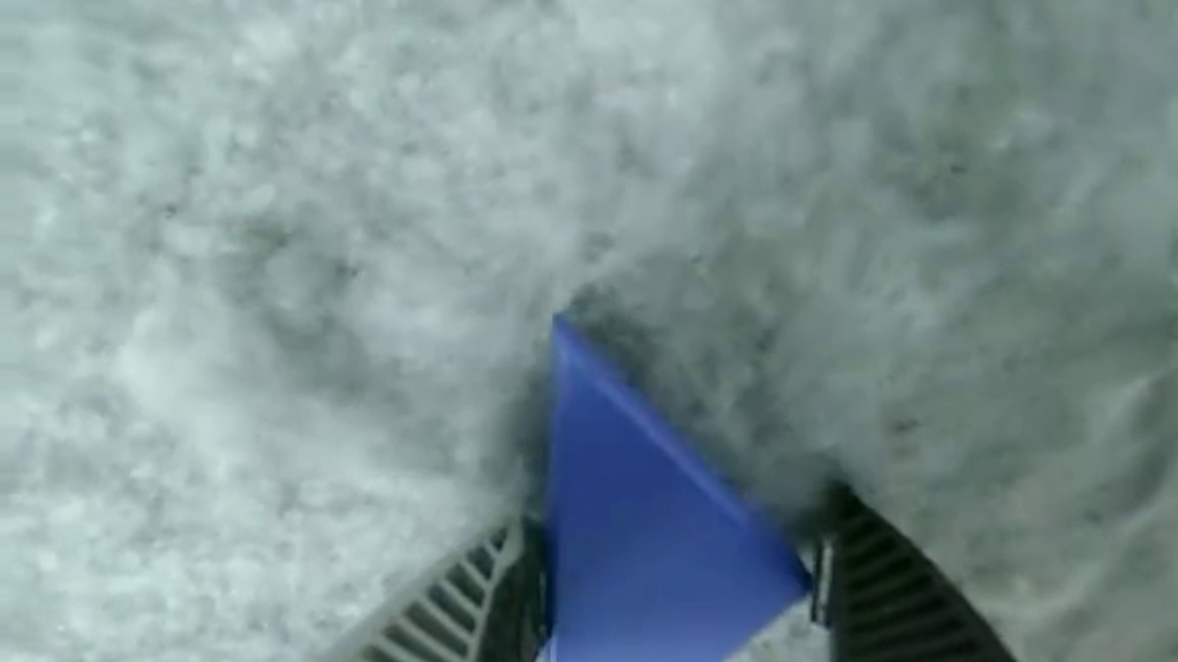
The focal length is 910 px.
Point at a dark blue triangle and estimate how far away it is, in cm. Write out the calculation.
Pixel: (634, 573)
Edges: (550, 556), (801, 561)
Span in the image = √((801 - 550)² + (561 - 556)²) = 251 px
True span ≈ 3.3 cm
Distance = focal length · true span / span in the image = 910 · 3.3 / 251 = 12.0 cm
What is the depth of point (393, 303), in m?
0.106
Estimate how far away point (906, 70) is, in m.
0.100
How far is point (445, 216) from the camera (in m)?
0.102
